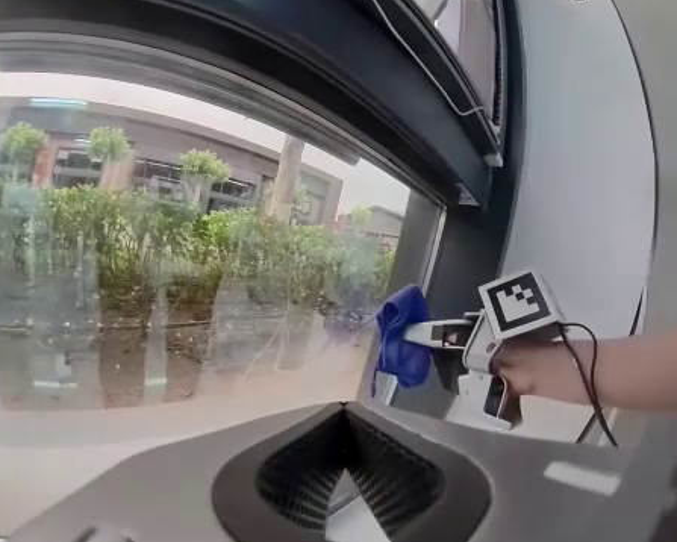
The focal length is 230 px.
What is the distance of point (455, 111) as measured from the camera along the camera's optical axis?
0.23 m

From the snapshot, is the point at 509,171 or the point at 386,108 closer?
the point at 386,108

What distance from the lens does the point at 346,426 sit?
3.48 inches

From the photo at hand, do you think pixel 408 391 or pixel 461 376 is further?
pixel 408 391

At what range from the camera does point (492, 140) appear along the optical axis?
0.935ft

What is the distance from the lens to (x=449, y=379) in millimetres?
265

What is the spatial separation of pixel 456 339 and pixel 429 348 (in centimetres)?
6.2

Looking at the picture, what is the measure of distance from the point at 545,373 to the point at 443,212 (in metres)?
0.33

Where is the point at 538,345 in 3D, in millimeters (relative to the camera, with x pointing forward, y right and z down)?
(179, 204, 72)

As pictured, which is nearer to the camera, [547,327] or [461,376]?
[547,327]

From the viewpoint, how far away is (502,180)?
0.34 meters

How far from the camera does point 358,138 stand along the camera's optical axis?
235mm

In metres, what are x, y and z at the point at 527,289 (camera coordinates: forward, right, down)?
(0.187, 0.188, 0.015)

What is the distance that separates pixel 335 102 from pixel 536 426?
21.83 inches

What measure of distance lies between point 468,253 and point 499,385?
252mm

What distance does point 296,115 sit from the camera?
20.6 cm

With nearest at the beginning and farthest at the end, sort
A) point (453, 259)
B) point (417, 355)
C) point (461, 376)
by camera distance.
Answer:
1. point (461, 376)
2. point (417, 355)
3. point (453, 259)

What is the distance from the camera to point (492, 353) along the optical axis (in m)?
0.19

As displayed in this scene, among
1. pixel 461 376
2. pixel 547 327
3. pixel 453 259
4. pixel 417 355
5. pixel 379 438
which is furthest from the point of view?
pixel 453 259

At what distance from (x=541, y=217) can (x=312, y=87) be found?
0.41 meters

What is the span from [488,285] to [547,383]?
125 mm

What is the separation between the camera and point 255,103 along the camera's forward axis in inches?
7.38

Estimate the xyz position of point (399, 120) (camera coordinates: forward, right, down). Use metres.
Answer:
(0.185, 0.053, -0.137)
